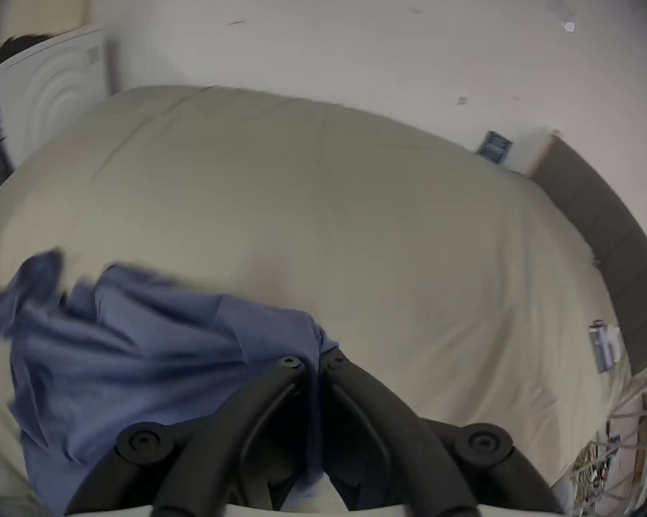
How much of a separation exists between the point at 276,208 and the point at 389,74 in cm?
80.9

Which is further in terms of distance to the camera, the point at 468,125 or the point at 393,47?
the point at 468,125

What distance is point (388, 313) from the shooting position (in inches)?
11.38

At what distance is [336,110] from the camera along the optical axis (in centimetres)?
81.9

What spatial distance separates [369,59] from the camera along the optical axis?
2.213ft

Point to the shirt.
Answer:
[132,355]

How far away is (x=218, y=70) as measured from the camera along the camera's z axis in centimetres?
66.5

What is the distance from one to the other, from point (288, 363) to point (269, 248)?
22.8 cm

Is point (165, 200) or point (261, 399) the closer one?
point (261, 399)

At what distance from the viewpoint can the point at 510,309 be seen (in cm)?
35.0

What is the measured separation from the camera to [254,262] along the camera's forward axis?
0.28 metres

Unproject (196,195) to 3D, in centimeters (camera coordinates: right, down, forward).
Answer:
(-19.9, -9.8, 32.9)

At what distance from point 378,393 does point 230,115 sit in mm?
736

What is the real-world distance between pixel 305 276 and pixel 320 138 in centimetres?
43.6

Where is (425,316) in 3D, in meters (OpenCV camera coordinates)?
(0.140, 0.080, 0.300)

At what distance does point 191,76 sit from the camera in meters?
0.66

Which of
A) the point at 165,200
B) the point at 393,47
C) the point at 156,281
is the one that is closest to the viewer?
the point at 156,281

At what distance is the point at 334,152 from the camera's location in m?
0.54
